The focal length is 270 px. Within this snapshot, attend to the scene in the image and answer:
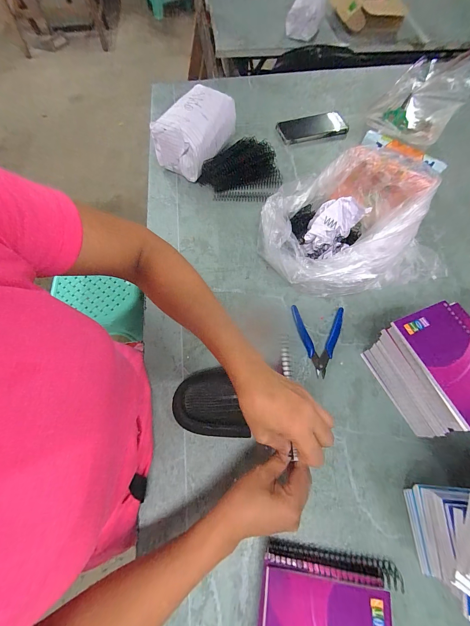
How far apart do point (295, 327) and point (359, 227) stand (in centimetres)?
24.2

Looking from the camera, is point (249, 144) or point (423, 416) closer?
point (423, 416)

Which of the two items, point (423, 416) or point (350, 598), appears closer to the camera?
point (350, 598)

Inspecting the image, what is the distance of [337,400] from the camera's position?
41.4 cm

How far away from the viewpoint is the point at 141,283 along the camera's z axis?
0.32 metres

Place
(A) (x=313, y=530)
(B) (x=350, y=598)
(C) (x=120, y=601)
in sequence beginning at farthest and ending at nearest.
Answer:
(A) (x=313, y=530) → (B) (x=350, y=598) → (C) (x=120, y=601)

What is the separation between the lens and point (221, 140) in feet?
1.83

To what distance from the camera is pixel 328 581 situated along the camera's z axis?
313 mm

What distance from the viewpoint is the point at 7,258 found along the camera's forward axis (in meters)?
0.19

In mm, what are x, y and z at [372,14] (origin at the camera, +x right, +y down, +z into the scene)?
(610, -1326, 1123)

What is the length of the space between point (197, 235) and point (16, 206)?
0.35 meters

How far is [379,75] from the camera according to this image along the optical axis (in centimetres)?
79.2

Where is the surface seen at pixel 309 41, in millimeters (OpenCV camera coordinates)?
(338, -1249, 1158)

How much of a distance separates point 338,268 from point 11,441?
41.9 centimetres

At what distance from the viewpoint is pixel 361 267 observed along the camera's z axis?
41.1 cm

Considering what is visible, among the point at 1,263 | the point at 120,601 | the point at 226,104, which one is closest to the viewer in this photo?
the point at 1,263

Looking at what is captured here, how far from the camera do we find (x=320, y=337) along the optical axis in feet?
1.49

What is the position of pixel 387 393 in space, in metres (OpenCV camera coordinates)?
(0.230, 0.119, 0.422)

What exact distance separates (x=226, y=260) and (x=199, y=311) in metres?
0.23

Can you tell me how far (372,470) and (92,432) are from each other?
14.35 inches

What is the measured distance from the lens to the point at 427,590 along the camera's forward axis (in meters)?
0.34

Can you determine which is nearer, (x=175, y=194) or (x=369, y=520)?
(x=369, y=520)

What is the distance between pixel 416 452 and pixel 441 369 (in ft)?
0.49
